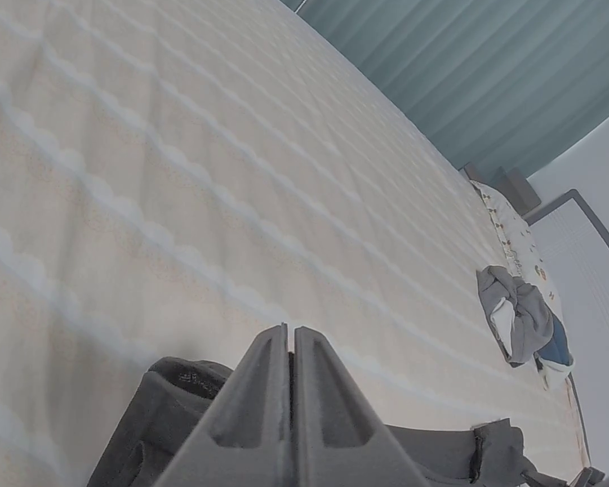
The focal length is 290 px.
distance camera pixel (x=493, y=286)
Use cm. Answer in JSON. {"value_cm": 61.7}
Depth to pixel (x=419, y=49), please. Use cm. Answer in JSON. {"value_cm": 115.7}
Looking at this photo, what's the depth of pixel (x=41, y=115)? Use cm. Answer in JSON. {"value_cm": 15.8}
